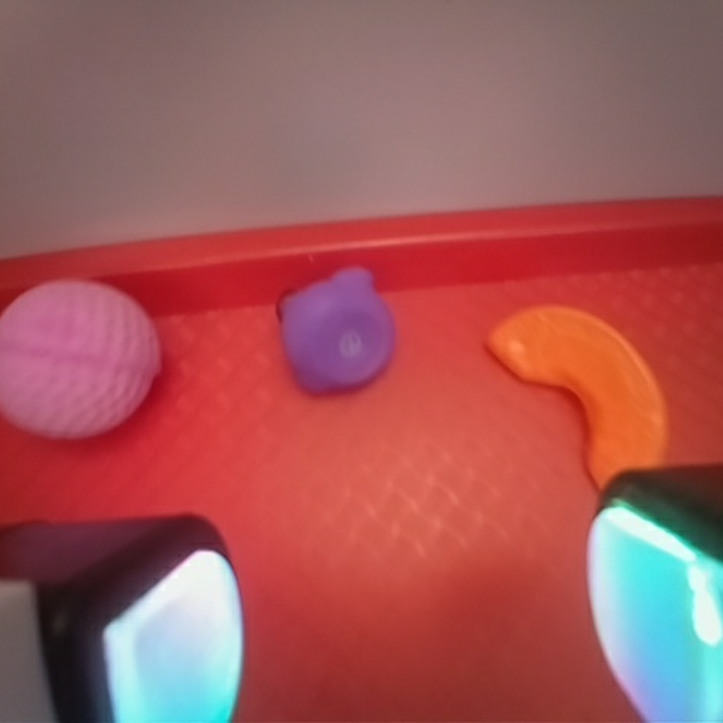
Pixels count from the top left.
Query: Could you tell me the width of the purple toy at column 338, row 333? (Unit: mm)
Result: 31
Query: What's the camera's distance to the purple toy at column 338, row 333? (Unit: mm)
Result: 134
